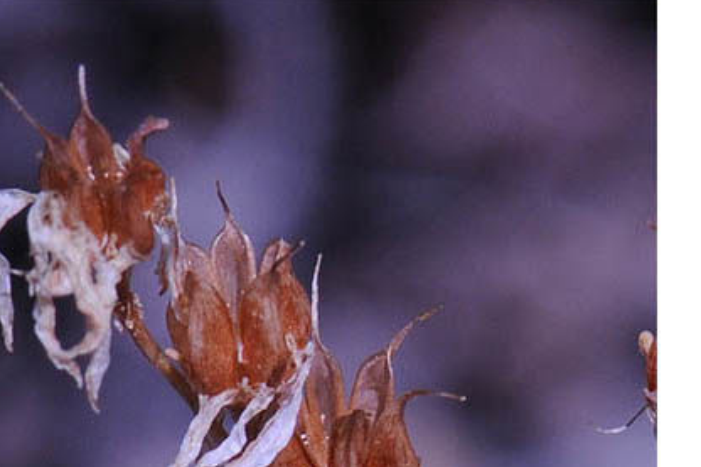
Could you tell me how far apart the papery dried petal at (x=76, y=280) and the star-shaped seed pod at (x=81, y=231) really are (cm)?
approx. 0.2 cm
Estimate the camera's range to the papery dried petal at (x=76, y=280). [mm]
approx. 78 mm
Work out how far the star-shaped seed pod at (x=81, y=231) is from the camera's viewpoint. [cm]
approx. 7.8 cm
